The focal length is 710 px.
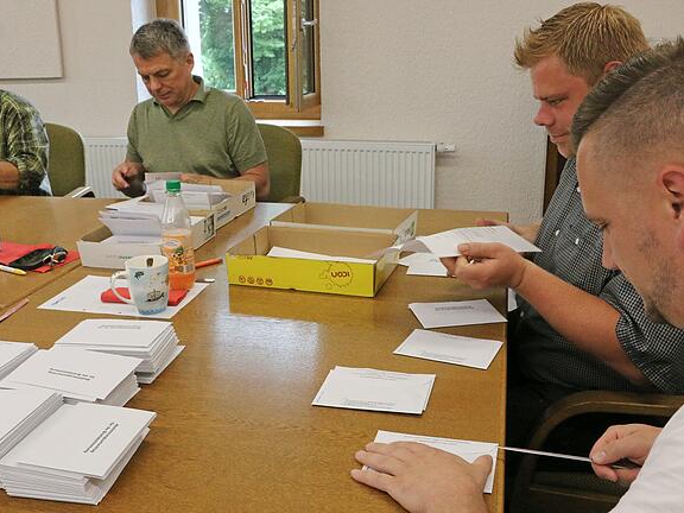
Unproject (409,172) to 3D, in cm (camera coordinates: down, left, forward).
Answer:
(-43, -35, 365)

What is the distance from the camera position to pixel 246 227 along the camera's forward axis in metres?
2.17

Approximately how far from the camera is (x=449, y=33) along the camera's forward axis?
346 cm

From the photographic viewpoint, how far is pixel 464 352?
1298 millimetres

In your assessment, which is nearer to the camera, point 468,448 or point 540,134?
point 468,448

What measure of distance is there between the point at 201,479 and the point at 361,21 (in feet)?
9.95

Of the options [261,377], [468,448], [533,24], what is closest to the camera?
[468,448]

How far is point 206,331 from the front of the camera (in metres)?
1.40

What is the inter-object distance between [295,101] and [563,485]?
2433 mm

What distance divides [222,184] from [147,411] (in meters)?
1.36

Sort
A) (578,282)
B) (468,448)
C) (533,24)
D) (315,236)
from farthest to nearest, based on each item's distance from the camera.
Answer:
(533,24) > (315,236) > (578,282) > (468,448)

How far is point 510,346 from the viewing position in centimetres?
170

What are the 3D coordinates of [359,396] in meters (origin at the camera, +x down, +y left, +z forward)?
(0.22, -0.03, 1.13)

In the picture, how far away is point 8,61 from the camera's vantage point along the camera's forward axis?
4.08 metres

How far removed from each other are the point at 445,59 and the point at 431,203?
28.4 inches

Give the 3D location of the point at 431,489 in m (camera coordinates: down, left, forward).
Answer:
(0.29, -0.11, 0.88)

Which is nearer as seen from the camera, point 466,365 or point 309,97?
point 466,365

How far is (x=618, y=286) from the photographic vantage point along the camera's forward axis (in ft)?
4.42

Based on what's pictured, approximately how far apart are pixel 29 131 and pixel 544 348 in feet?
7.02

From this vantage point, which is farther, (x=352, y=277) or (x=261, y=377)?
(x=352, y=277)

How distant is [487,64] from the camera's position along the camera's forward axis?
346 centimetres

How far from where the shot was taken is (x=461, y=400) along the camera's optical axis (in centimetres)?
113

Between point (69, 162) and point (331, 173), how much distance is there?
136 centimetres
